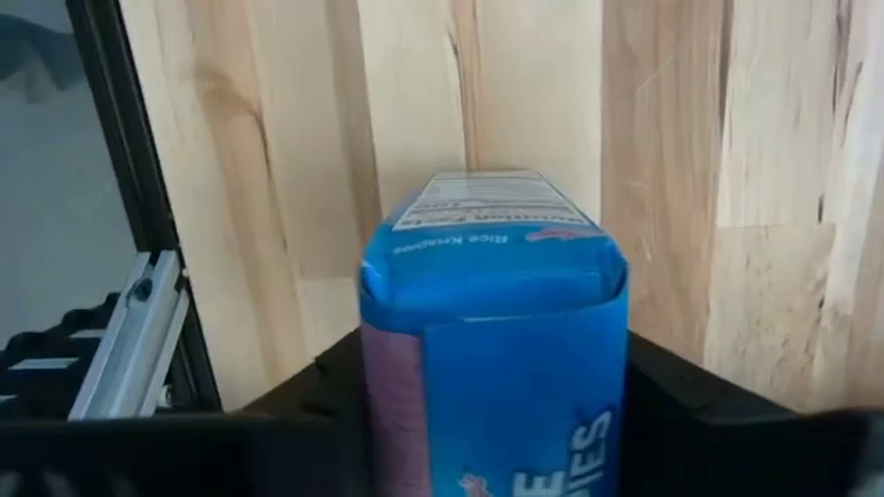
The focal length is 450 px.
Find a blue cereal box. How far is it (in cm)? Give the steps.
Pixel: (493, 361)
Edge pixels: (362, 333), (627, 333)
Size in pixels = 627 - 362 = 265 px
Physical size ~ 3.8 cm
Distance from the camera = focal length * physical size / size in pixels = 450 * 3.8 / 265 = 6.5 cm
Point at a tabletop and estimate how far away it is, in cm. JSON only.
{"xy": [525, 95], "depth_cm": 17.2}
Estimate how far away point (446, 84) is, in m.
0.172
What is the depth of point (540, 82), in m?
0.170
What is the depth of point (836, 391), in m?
0.192
